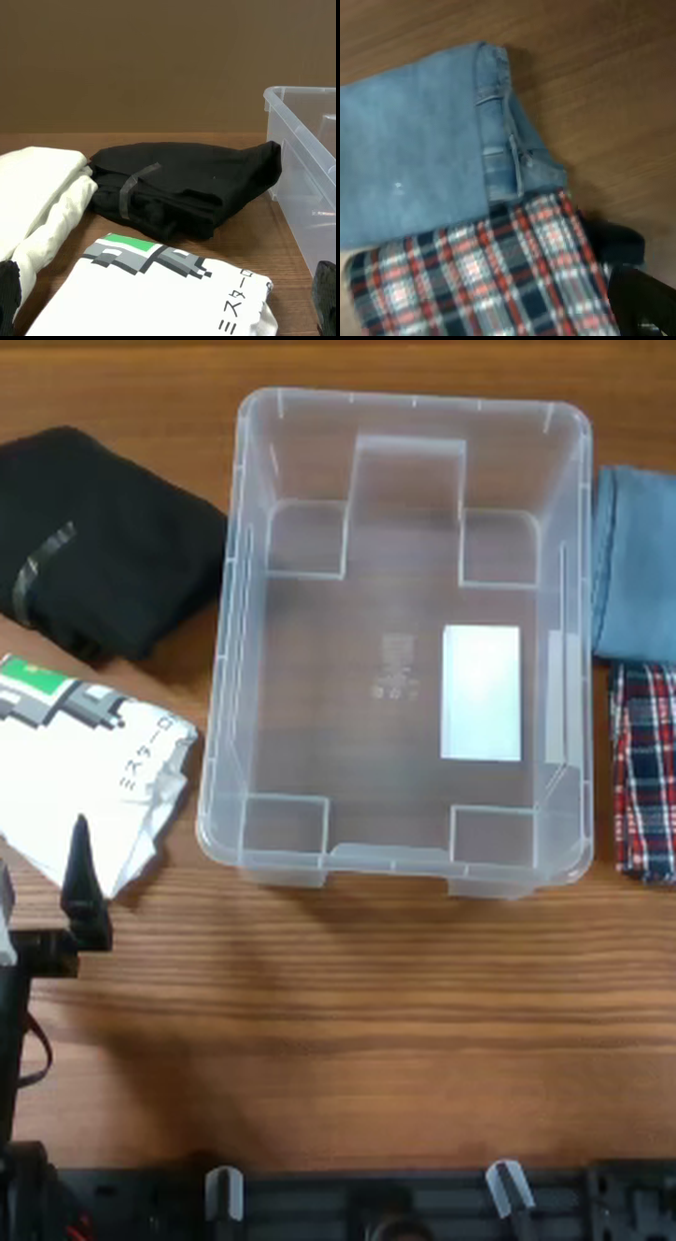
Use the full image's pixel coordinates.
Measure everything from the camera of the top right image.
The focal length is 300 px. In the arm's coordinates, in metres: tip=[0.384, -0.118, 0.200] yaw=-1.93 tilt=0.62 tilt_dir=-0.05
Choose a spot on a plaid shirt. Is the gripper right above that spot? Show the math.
Plaid shirt: at (483, 279)
Going straight down, the gripper lands at: (512, 239)
Error right in the image ≈ -0.025 m
Error up in the image ≈ -0.034 m
Image right, in the arm's axes = (cos(yaw), sin(yaw)) = (cos(-1.93), sin(-1.93)) = (-0.352, -0.936)
Image up, in the arm's axes = (-sin(yaw), cos(yaw)) = (0.936, -0.352)
Move = error right · image right + error up · image up = -0.025 · (-0.352, -0.936) + (-0.034) · (0.936, -0.352) = (-0.023, 0.035) m
Goal = tip + move = (0.384, -0.118) + (-0.023, 0.035) = (0.361, -0.083) m
Distance to move = √((-0.023)² + 0.035²) = 0.042 m
Lined up (within 0.02 m)? 0.042 ≥ 0.02, so no
